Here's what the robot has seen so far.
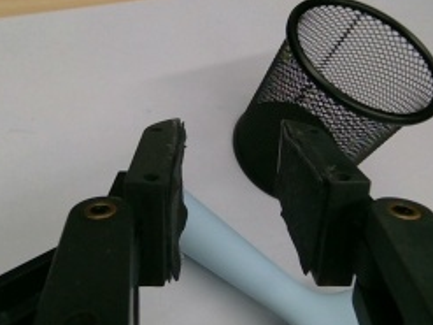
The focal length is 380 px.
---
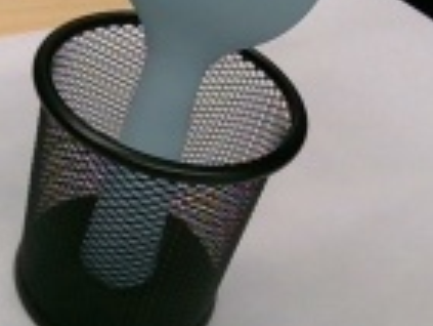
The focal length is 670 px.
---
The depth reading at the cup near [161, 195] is 19.2 cm.
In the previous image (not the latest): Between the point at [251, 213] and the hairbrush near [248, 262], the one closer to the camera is the hairbrush near [248, 262].
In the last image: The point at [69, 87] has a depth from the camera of 23.4 cm.
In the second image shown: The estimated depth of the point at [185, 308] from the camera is 24.0 cm.
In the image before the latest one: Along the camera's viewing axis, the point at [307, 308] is 18.8 cm out.
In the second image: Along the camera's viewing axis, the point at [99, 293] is 22.4 cm out.
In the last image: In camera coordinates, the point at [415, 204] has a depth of 37.2 cm.
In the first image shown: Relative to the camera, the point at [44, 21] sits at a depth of 27.8 cm.
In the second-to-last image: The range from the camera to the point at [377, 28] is 22.8 cm.
